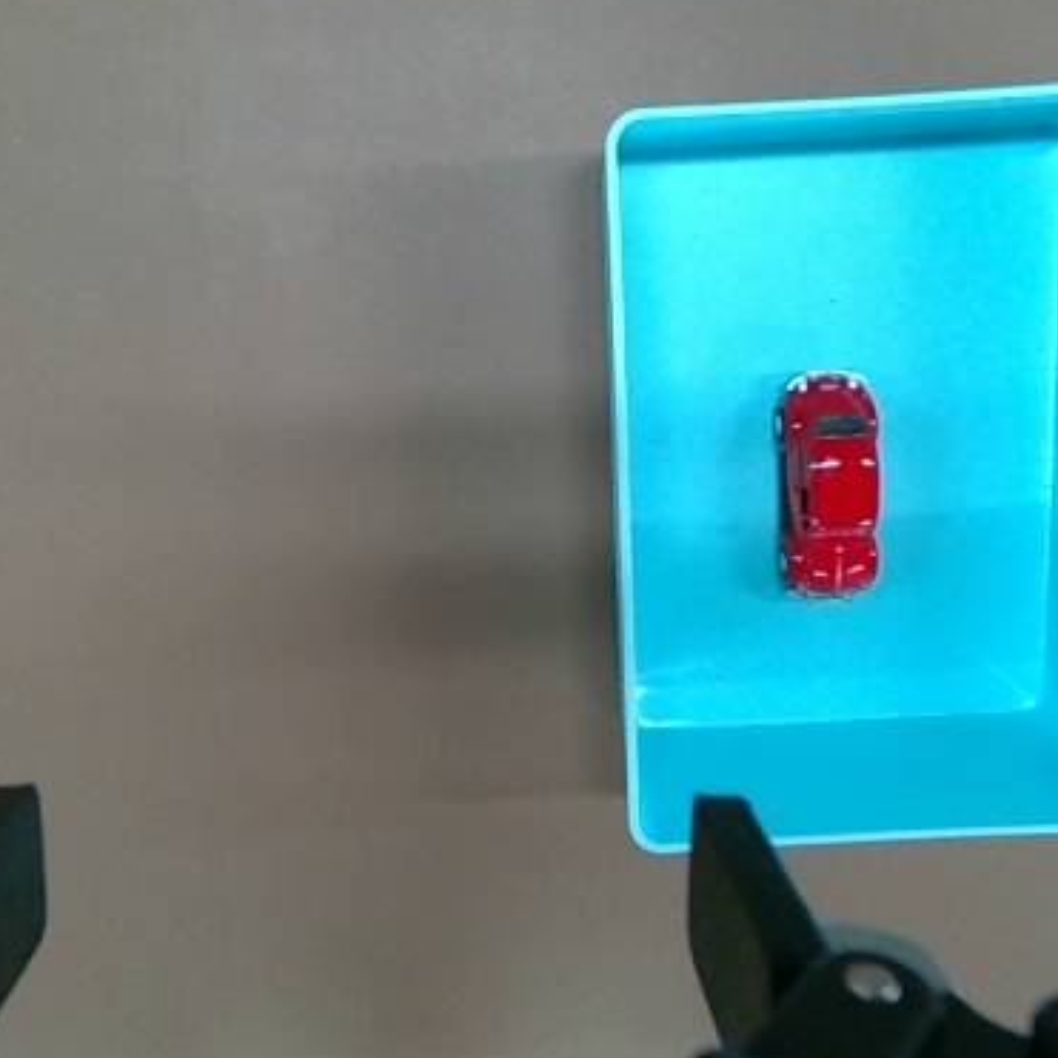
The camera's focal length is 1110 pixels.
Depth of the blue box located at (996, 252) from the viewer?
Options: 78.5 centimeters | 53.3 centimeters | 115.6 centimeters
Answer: 53.3 centimeters
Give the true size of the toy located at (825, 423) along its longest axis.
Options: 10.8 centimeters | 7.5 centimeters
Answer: 10.8 centimeters
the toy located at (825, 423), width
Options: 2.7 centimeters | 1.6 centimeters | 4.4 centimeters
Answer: 4.4 centimeters
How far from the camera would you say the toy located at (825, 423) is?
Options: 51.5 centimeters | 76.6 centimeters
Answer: 51.5 centimeters
